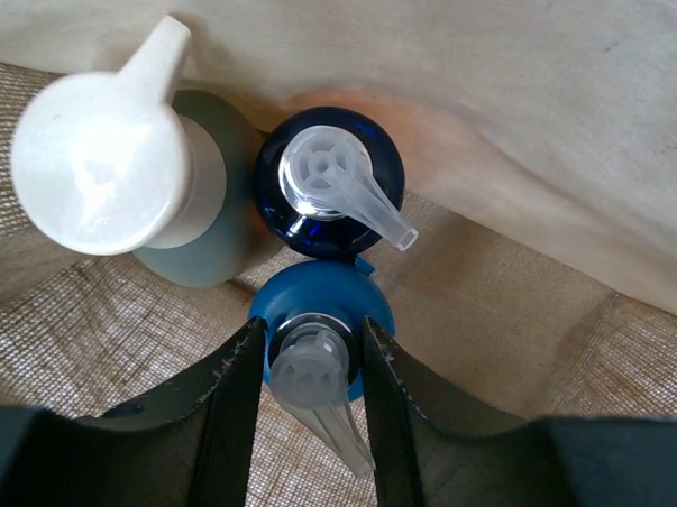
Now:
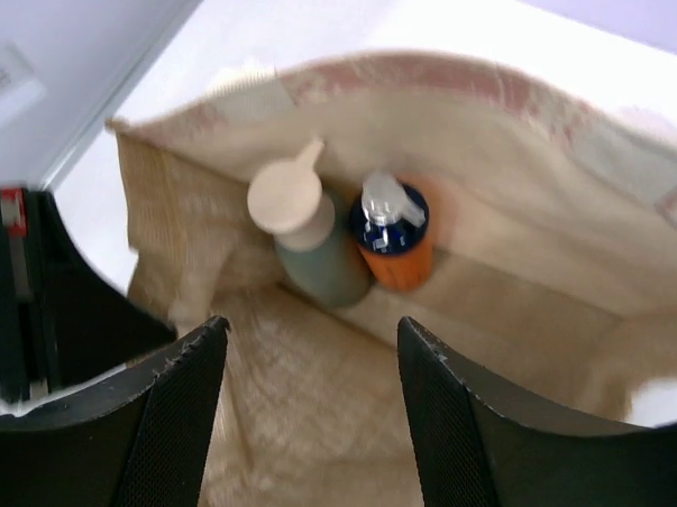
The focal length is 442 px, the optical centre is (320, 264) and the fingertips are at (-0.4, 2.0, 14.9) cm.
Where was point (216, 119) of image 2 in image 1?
out of view
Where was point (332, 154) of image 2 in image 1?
[216, 42]
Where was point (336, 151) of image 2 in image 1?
[222, 39]
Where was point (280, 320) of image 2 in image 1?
[149, 294]
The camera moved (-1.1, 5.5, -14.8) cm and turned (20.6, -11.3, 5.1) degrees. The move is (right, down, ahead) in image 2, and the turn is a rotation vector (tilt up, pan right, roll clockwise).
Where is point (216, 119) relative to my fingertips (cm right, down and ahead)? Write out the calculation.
Match in image 1: out of view, so can't triangulate
Depth by eye ≈ 23.9 cm
Right of the camera = (x - centre x) · depth / focal length = (216 - 320) · 23.9 / 442 = -5.6 cm
Down from the camera = (y - centre y) · depth / focal length = (119 - 264) · 23.9 / 442 = -7.8 cm
Offset = (right, down, depth) - fingertips = (-5.6, -7.8, 23.9) - (-0.4, 2.0, 14.9) = (-5.2, -9.8, 9.0) cm
Between the fingers? no
